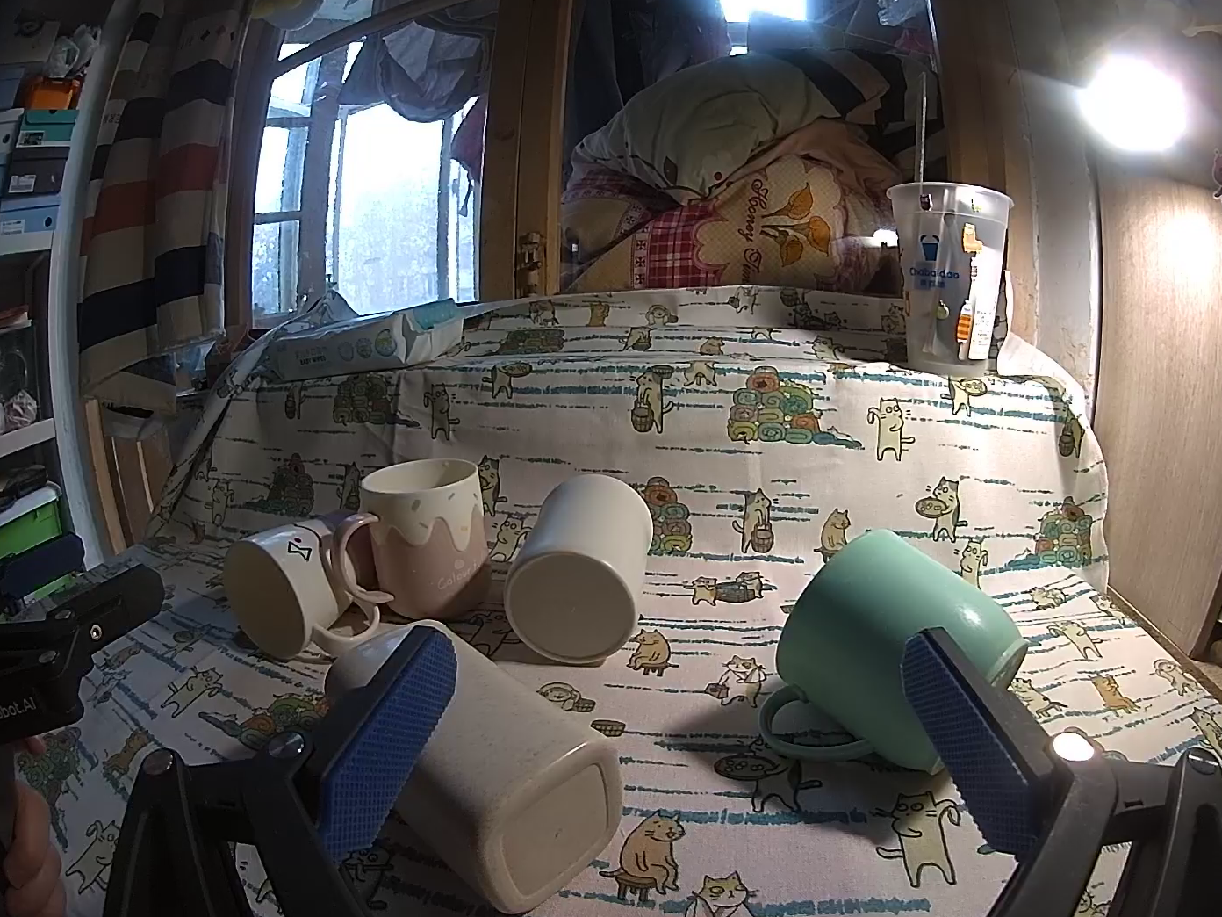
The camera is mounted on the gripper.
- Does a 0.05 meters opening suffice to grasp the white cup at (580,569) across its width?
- Nope.
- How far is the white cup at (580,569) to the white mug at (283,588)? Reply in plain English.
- The Euclidean distance from the white cup at (580,569) to the white mug at (283,588) measures 0.180 meters.
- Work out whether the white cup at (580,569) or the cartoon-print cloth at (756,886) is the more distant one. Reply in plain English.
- Checking the white cup at (580,569) against the cartoon-print cloth at (756,886), the farther from the camera turns out to be the white cup.
